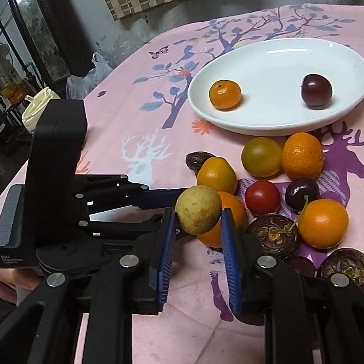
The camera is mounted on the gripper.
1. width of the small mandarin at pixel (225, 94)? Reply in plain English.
4.3 cm or so.
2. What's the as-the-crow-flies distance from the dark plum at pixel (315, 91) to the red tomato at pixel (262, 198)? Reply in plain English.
The distance is about 14.4 cm.
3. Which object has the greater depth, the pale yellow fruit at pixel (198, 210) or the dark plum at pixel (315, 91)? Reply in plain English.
I'd go with the dark plum.
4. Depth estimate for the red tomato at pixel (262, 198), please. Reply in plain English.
It's roughly 19.1 cm from the lens.
